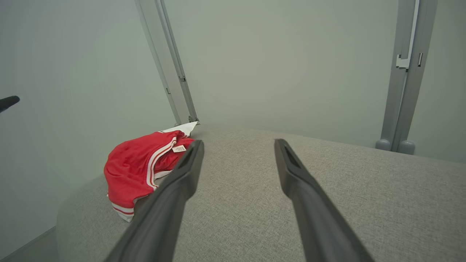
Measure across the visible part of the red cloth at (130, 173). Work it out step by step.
Real size ≈ 15.7 cm
Endpoints: (109, 199), (164, 133)
Apparent size = √((164 − 109)² + (199 − 133)²) = 86 px
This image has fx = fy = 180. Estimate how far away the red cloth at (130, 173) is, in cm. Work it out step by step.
Distance from the camera = focal length × real size ÷ apparent size = 180 × 15.7 ÷ 86 = 32.9 cm
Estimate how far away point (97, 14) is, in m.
0.65
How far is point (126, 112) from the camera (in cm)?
74.5
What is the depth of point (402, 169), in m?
0.26
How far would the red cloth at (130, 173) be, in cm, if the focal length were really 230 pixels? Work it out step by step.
Distance from the camera = focal length × real size ÷ apparent size = 230 × 15.7 ÷ 86 = 42.0 cm
